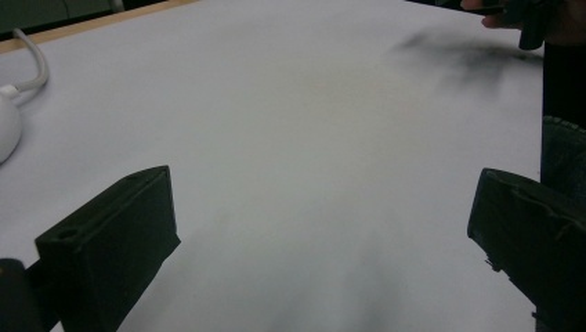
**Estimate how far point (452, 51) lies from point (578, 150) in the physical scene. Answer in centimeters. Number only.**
17.8

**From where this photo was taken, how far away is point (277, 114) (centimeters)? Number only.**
26.4

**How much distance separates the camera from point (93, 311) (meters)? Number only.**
0.061

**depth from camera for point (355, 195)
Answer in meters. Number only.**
0.200

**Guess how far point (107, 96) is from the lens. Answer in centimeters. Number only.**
27.1

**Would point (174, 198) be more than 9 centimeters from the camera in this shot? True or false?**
True

